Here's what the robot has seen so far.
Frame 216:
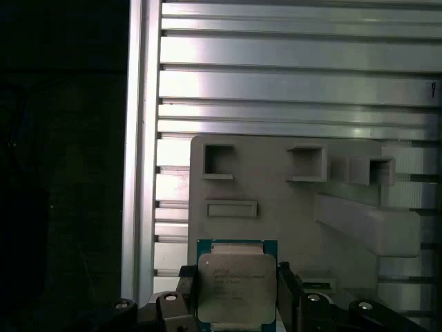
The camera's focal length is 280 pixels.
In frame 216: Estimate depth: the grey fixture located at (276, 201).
30.7 centimeters
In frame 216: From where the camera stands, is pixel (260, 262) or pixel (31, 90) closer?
Pixel (260, 262)
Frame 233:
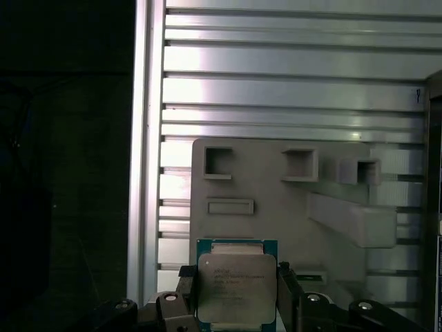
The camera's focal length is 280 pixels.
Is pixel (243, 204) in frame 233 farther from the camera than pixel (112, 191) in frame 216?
Nope
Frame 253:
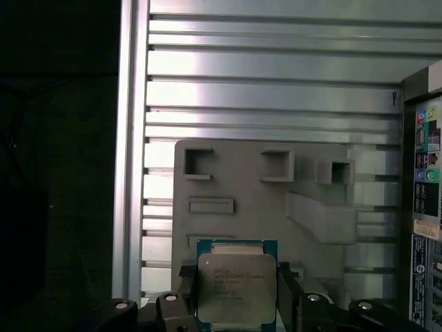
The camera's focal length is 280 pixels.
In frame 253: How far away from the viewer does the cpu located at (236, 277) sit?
15.1 centimeters
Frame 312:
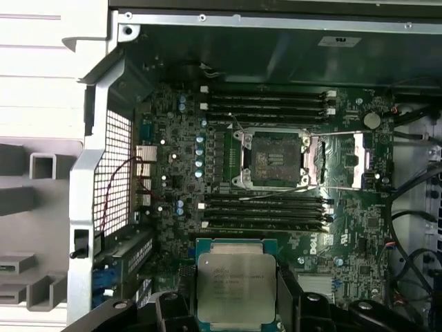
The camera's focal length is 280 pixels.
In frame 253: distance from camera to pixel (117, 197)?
35.2 centimeters
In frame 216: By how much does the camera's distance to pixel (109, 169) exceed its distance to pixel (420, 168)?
76.6 centimeters
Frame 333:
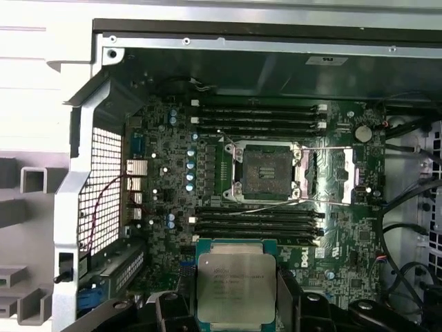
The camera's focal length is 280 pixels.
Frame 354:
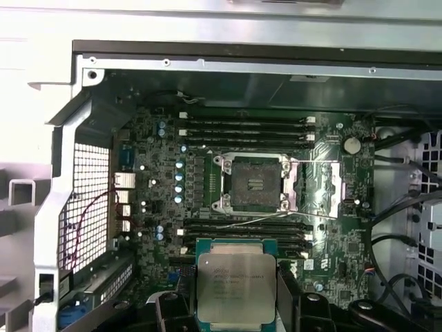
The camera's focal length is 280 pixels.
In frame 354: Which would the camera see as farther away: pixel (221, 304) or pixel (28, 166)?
Pixel (28, 166)
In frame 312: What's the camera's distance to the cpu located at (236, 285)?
15.1 centimeters
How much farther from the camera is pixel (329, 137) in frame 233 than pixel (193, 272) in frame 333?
19.4 centimeters
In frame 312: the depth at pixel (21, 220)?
34.8 centimeters
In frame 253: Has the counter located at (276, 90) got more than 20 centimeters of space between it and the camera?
Yep
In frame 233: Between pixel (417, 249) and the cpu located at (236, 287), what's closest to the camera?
The cpu located at (236, 287)
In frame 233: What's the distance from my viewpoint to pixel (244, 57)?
34.0 centimeters
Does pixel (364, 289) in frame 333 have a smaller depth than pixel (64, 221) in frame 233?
Yep
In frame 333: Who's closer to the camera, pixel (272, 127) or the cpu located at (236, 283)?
The cpu located at (236, 283)
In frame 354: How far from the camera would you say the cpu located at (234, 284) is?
15.1 centimeters
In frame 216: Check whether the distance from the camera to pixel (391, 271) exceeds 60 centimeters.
Nope
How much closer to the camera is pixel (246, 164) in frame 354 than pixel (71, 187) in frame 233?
83.6 centimeters
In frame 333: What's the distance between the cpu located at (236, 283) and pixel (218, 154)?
20.5 centimeters
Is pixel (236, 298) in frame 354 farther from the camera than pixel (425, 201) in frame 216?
Nope
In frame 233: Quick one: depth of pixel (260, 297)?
15.0 centimeters
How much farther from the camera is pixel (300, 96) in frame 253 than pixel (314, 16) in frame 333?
16.6 centimeters
